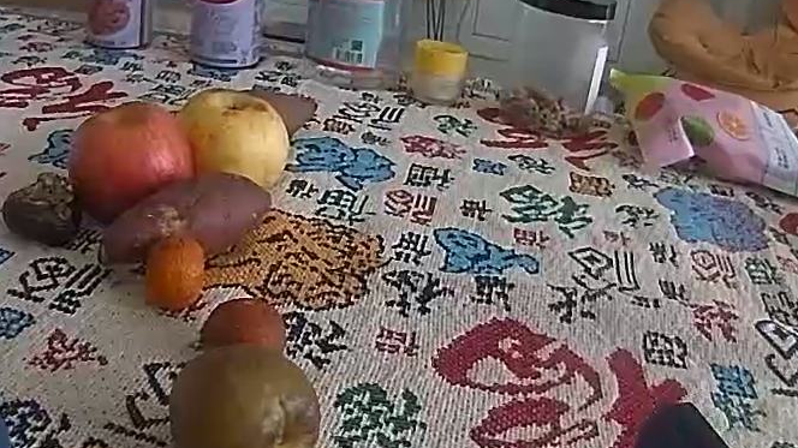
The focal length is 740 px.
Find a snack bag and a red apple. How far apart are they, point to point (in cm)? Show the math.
Snack bag: pixel (743, 142), depth ≈ 52.2 cm
Red apple: pixel (129, 153), depth ≈ 36.0 cm
Difference in the image plane ≈ 43.5 cm
Depth difference = 52.2 - 36.0 = 16.2 cm
Straight-line distance = sqrt(difference in the image plane^2 + depth difference^2) = sqrt(43.5^2 + 16.2^2) = 46.4 cm
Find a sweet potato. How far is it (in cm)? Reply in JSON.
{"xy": [216, 207], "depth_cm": 34.7}
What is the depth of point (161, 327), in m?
0.308
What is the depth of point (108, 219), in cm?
37.0
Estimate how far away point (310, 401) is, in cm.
22.7
